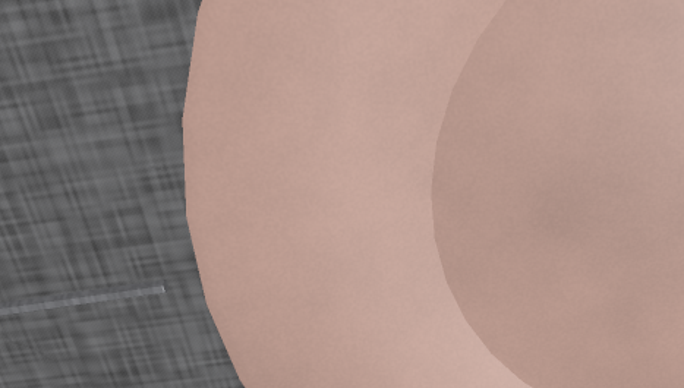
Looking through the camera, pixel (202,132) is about 13.3 cm away.
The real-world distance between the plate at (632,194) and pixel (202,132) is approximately 9.2 cm.
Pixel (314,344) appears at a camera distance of 15.3 cm.
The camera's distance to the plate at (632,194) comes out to 14.3 cm.
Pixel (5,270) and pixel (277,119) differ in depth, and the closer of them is pixel (277,119).
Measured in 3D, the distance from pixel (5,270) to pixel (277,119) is 8.5 cm.
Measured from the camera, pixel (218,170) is 13.6 cm away.
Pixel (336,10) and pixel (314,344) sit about 7.3 cm from each other.
